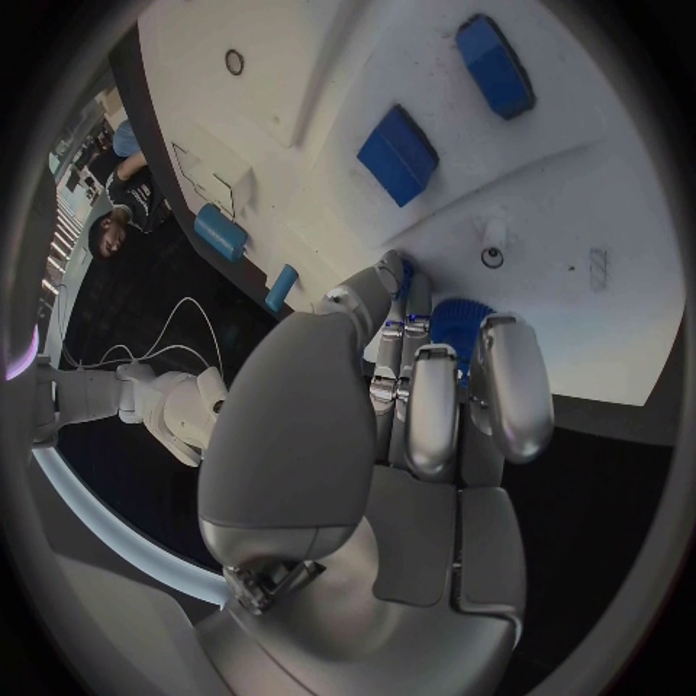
How far is the blocks near (398, 152) from me, looking through this camera? -> Close to 4.6cm.
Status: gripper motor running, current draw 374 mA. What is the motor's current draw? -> 374 mA
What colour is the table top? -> White
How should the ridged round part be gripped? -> Hold it gently but firmly by its outer edge, keeping the fingers evenly placed around it.
What's the distance to the point at (334, 170) from the camera position? -> Looks like 7.8cm.
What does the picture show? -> A metallic robot hand reaches over a white table with several blue objects on it, while a person is visible off to the side.
If you measured straight from the blocks near (398, 152) to the point at (384, 139) with a ruler, what would you get? -> roughly 0.5cm
